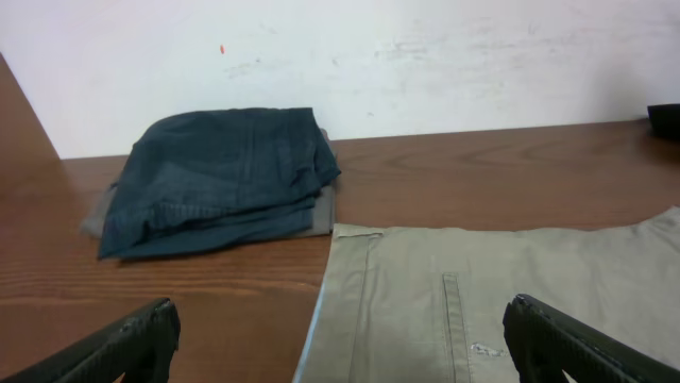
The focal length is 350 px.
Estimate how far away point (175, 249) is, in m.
0.365
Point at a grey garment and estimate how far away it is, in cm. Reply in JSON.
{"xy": [421, 285], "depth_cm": 31.7}
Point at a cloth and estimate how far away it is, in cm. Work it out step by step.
Location: (227, 170)
Edges: (118, 187), (339, 172)
Apparent size = √((339 - 118)² + (187 - 172)²) = 222 px
Real size ≈ 26.0 cm
Distance from the camera = focal length × real size / apparent size = 350 × 26.0 / 222 = 41.0 cm
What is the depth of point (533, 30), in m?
0.510
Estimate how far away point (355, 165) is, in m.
0.527
